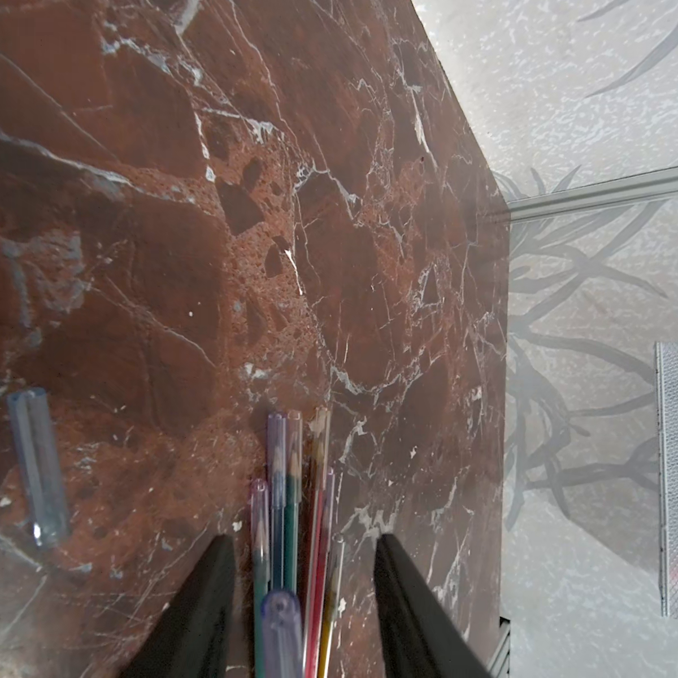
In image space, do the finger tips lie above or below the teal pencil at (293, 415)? Below.
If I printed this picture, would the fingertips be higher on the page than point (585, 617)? Yes.
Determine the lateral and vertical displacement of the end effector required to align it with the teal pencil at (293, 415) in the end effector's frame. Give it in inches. Left by 0.2 inches; down by 1.8 inches.
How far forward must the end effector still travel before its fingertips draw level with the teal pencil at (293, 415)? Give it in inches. 4.3 inches.
